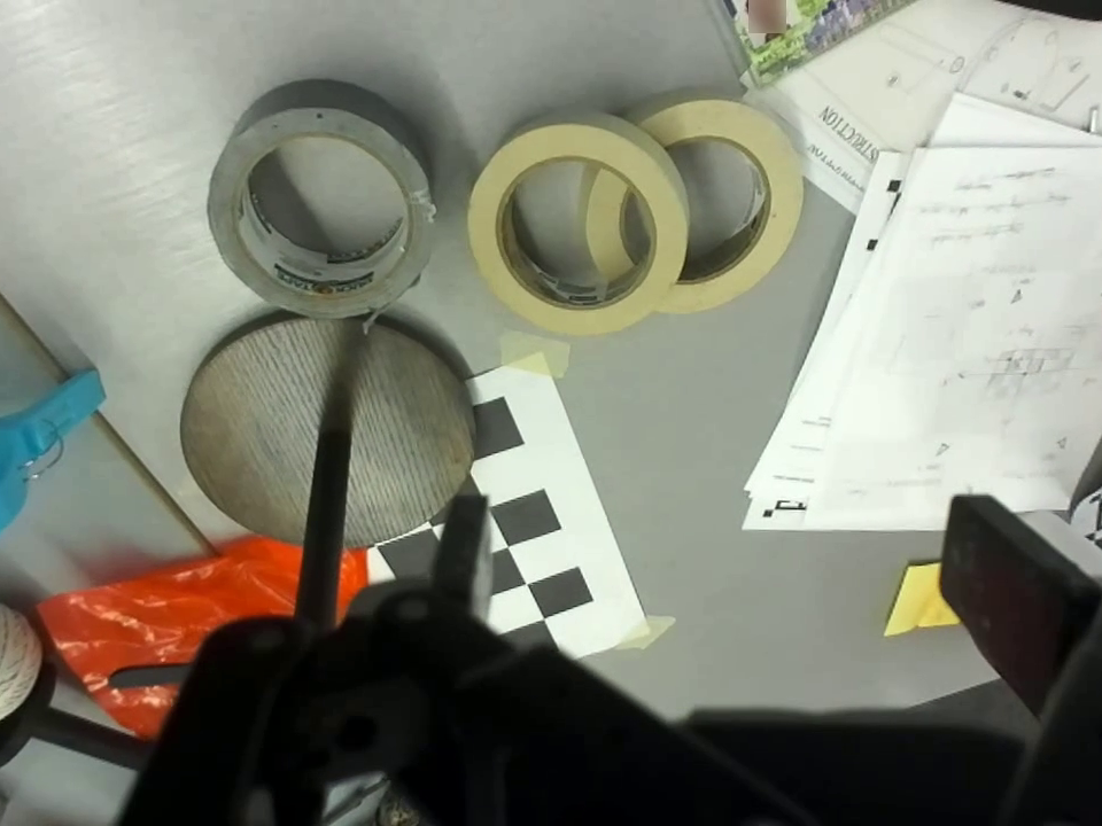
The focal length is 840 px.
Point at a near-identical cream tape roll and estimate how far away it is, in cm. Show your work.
Location: (596, 139)
Edge pixels: (469, 244), (686, 209)
Apparent size = √((686 − 469)² + (244 − 209)²) = 220 px
Actual size ≈ 11.2 cm
Depth = focal length × actual size ÷ apparent size = 840 × 11.2 ÷ 220 = 42.8 cm
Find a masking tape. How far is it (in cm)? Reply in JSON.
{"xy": [723, 273], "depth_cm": 47.0}
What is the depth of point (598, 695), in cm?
9.1
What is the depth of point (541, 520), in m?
0.580
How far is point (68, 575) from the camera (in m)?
0.545
